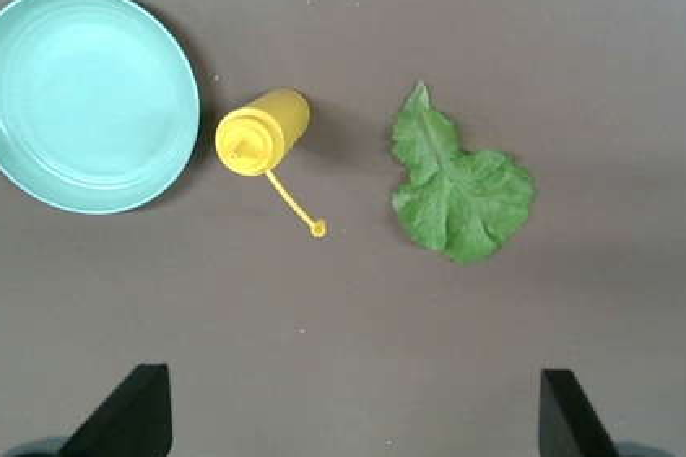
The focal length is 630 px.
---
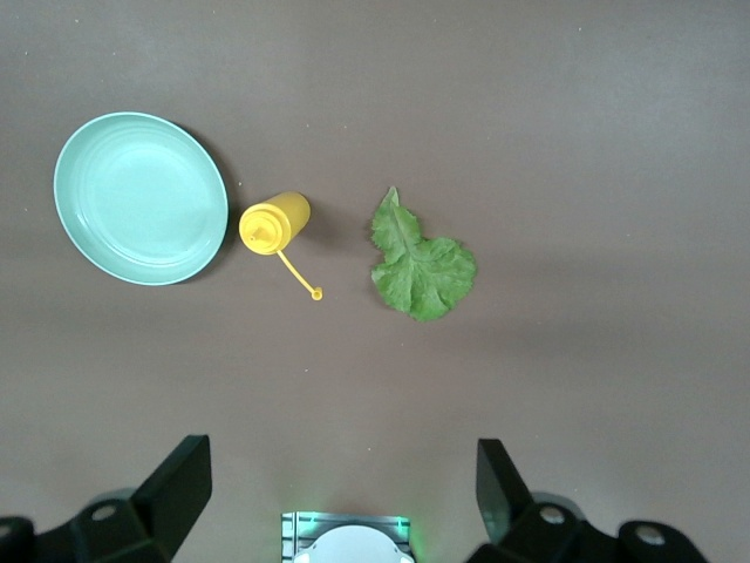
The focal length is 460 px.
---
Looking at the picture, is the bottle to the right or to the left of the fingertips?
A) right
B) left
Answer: B) left
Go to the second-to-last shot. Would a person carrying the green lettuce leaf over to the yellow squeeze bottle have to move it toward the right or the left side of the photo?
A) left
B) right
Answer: A) left
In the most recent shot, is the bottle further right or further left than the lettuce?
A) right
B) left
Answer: B) left
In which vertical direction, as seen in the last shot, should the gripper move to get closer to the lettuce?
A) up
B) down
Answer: A) up
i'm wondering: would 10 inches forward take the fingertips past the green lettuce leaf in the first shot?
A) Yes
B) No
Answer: B) No
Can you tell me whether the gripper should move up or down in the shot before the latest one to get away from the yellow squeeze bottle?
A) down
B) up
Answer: A) down
